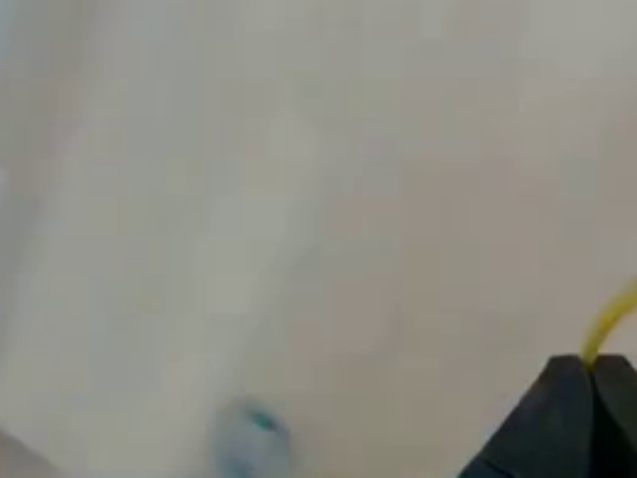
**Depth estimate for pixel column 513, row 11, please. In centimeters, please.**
23.7cm

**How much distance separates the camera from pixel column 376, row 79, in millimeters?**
260mm

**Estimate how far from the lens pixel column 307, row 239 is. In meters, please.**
0.279m

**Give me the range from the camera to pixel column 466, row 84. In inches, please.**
9.7in

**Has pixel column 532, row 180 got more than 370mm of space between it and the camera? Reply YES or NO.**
NO

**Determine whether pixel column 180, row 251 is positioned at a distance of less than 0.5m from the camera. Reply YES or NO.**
YES

